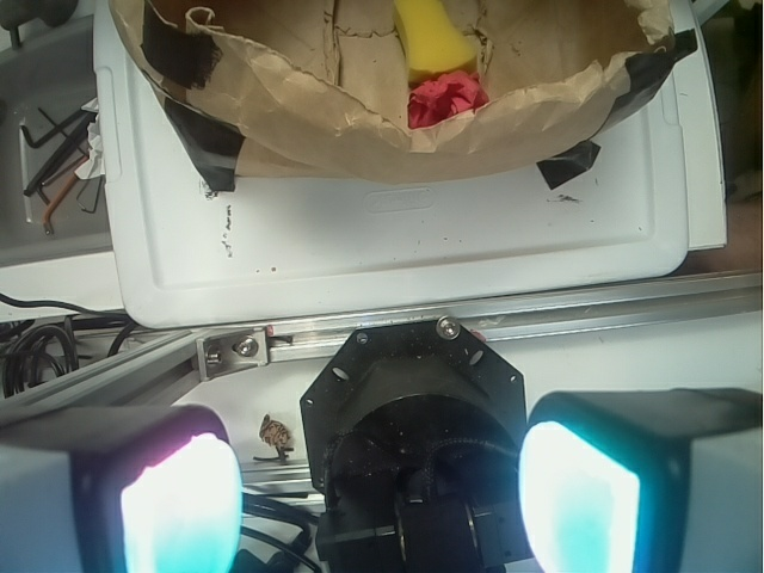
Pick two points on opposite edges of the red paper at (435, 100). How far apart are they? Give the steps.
Actual size: about 4.8 cm
Opposite edges: (408, 111), (480, 83)
Size in pixels = sqrt((480 - 408)^2 + (111 - 83)^2) = 77 px
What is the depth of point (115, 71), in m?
0.275
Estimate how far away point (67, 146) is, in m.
0.376
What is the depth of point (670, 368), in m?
0.293
